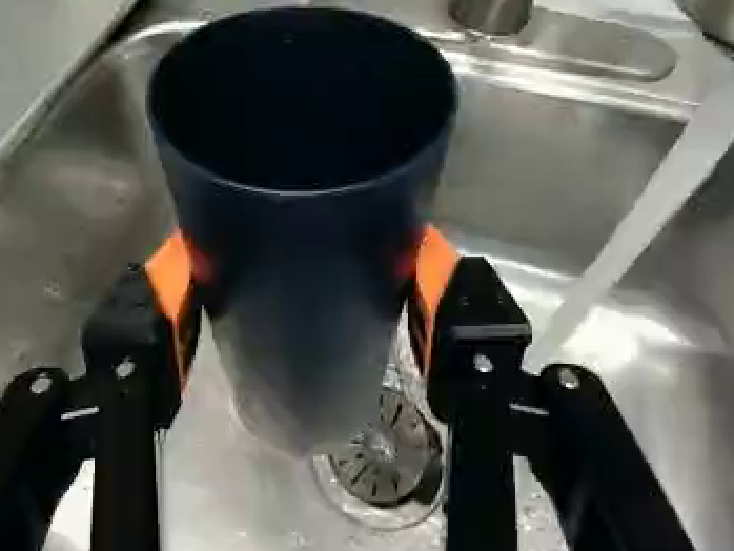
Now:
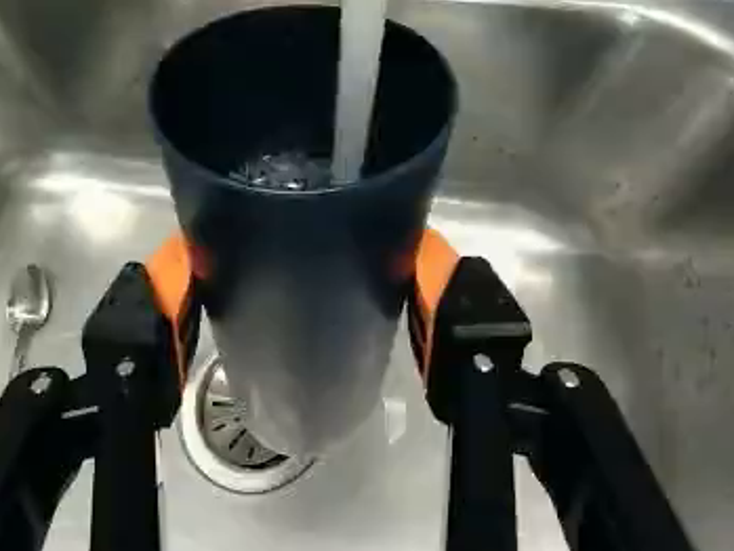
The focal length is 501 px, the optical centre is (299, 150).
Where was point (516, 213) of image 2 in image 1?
[645, 303]
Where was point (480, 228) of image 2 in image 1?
[607, 311]
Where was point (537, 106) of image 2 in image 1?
[687, 210]
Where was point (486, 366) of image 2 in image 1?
on the gripper
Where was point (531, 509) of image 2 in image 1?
out of view
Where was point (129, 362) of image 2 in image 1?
on the gripper
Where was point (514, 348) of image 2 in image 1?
on the gripper
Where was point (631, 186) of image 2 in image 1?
out of view
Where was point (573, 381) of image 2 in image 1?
on the gripper
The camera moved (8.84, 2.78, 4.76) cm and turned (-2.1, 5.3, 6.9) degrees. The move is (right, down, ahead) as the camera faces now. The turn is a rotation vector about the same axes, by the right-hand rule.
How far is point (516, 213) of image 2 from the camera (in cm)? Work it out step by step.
In image 1: (645, 303)
Lens distortion: small
Without the rotation = (645, 303) rotated by (2.1, -5.3, -6.9) degrees = (591, 238)
Parallax in x = 591 - 516 = 75 px
Pixels from centre = 591 - 299 = 292 px
Depth = (focal length × move right - pixels from centre × move ahead) / parallax = (501 × 8.84 - 292 × 4.76) / 75 = (4428.84 - 1389.92) / 75 = 3038.92 / 75 = 40.5 cm
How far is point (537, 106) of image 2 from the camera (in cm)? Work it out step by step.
In image 1: (687, 210)
Lens distortion: small
Without the rotation = (687, 210) rotated by (2.1, -5.3, -6.9) degrees = (620, 147)
Parallax in x = 620 - 537 = 83 px
Pixels from centre = 620 - 299 = 321 px
Depth = (focal length × move right - pixels from centre × move ahead) / parallax = (501 × 8.84 - 321 × 4.76) / 83 = (4428.84 - 1527.96) / 83 = 2900.88 / 83 = 35.0 cm
